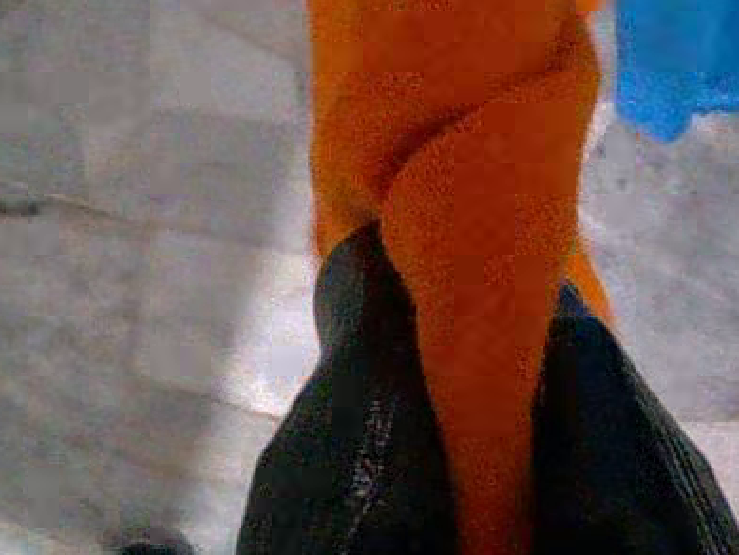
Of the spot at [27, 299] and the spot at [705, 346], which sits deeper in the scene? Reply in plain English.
I think the spot at [27, 299].
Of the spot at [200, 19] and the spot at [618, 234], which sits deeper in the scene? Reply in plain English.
I think the spot at [200, 19].
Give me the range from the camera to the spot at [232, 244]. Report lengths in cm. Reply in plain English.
I'd say 75.8 centimeters.
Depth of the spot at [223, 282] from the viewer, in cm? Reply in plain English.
Estimated at 75.1 centimeters.
